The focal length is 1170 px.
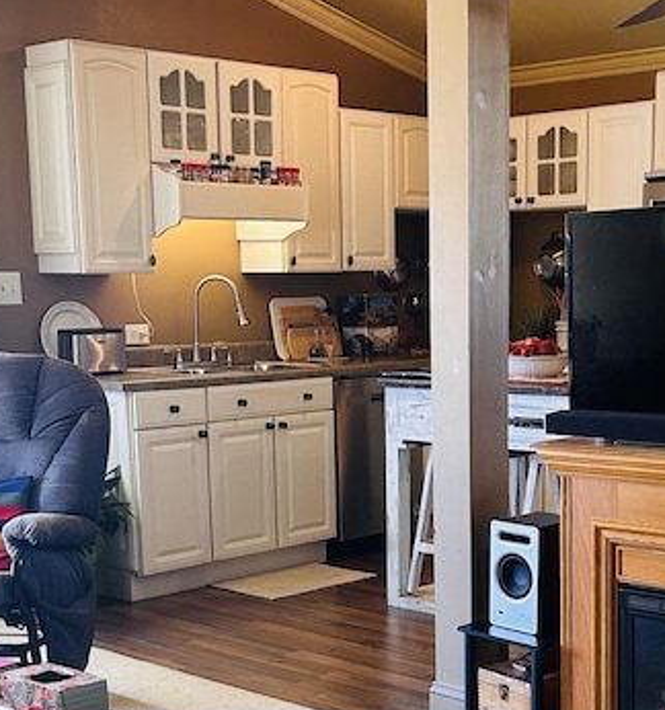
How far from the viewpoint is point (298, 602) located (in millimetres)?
4861

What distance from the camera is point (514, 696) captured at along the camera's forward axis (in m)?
3.25

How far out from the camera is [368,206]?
20.0 ft

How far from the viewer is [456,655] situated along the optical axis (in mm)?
3471

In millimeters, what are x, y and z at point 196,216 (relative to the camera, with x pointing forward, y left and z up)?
(5233, 599, 614)

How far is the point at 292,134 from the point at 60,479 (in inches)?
98.6

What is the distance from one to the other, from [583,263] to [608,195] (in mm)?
3063

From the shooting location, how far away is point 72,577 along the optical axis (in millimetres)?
3608

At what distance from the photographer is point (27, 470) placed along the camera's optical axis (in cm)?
392

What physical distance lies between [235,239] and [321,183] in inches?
20.4

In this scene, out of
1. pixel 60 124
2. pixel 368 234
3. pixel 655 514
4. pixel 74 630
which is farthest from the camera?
pixel 368 234

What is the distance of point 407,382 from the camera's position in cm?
456

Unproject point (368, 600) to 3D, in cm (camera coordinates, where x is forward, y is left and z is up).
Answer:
(485, -15, -102)

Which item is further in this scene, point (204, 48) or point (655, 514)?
point (204, 48)

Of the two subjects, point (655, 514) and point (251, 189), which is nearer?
point (655, 514)

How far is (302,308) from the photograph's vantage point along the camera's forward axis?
619 cm

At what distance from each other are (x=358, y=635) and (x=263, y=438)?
3.80ft

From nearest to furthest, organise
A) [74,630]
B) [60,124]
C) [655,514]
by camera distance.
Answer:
[655,514], [74,630], [60,124]

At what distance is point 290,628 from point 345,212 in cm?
234

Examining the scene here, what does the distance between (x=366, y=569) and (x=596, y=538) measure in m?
2.43

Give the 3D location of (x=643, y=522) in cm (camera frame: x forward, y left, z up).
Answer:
(295, -80, -43)

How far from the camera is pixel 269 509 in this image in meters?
5.27
